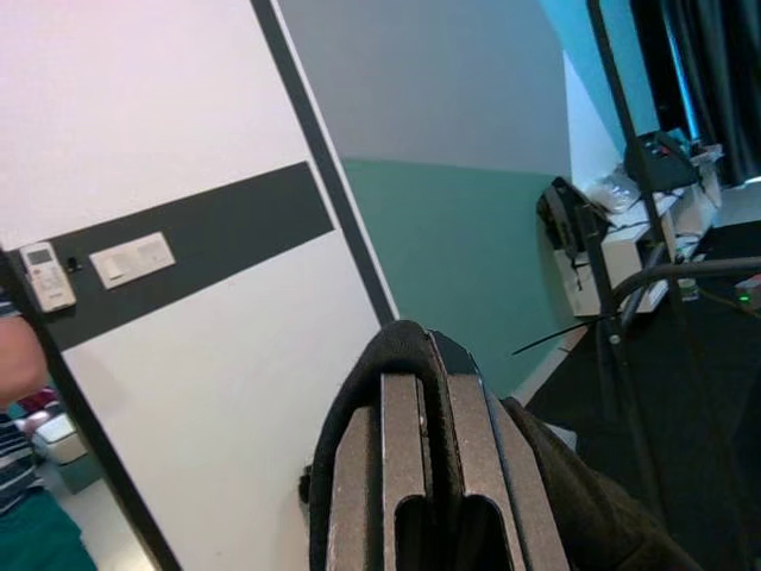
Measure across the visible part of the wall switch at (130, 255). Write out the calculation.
True size ≈ 7.9 cm
Edges: (126, 243), (139, 277)
Size in pixels = √((139 − 126)² + (277 − 243)²) = 36 px
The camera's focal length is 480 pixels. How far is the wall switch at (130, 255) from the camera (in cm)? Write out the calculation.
Depth = focal length × true size / size in pixels = 480 × 7.9 / 36 = 105.3 cm
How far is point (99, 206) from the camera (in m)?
1.016
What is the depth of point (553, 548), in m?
0.066
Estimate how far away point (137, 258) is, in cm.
105.7
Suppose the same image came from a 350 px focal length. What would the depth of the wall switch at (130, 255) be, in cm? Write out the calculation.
Depth = focal length × true size / size in pixels = 350 × 7.9 / 36 = 76.8 cm
